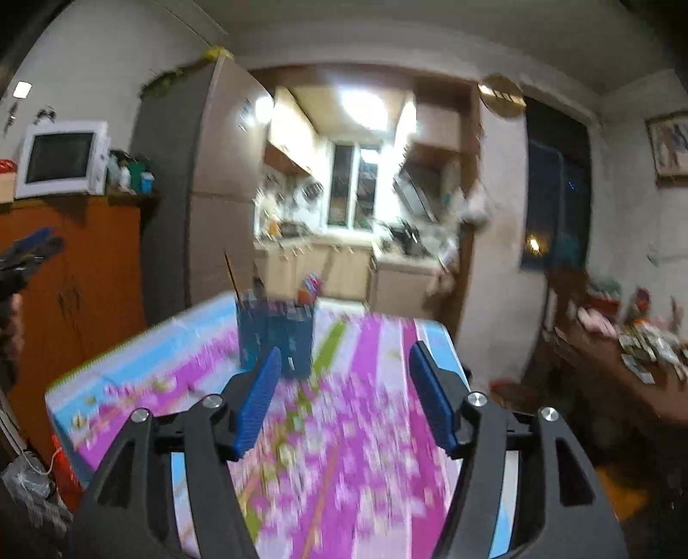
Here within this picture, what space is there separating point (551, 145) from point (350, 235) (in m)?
2.773

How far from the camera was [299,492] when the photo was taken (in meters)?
0.242

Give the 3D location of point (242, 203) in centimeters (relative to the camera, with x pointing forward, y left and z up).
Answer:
(129.2, 55.3, 43.4)

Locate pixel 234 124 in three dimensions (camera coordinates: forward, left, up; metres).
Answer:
(1.041, 0.544, 0.785)

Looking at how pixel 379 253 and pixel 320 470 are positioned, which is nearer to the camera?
pixel 320 470

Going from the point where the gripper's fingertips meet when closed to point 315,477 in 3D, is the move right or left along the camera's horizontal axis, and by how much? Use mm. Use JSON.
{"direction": "left", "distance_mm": 40}

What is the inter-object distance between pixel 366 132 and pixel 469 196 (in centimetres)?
243.2

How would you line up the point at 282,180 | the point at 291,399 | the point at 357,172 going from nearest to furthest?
the point at 291,399 < the point at 282,180 < the point at 357,172

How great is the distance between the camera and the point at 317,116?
2.752 m

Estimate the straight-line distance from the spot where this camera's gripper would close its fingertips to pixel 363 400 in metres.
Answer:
0.359

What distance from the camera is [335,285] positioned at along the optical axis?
3423mm

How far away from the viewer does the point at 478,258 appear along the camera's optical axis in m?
1.479

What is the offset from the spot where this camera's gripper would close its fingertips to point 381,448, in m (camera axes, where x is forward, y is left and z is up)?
(0.201, -0.051, -0.203)

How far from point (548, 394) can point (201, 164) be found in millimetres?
2471

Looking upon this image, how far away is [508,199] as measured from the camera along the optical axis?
4.551ft

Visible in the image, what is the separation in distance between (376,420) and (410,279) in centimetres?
152.8

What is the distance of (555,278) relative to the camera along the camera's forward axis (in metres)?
1.433

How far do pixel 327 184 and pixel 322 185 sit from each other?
0.083 metres

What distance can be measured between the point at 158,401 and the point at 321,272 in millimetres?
3079

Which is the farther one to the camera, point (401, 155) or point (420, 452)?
point (401, 155)

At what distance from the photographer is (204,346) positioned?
548mm

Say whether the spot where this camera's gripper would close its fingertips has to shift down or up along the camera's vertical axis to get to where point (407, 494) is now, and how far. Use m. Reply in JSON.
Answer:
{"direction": "down", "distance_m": 0.227}

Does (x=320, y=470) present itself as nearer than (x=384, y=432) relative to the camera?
Yes

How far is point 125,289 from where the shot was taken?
2.754 feet

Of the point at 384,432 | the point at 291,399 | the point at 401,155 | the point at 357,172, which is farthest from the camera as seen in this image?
the point at 357,172

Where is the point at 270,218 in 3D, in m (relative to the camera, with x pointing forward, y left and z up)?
(3.106, 0.926, 0.822)

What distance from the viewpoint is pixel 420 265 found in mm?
1845
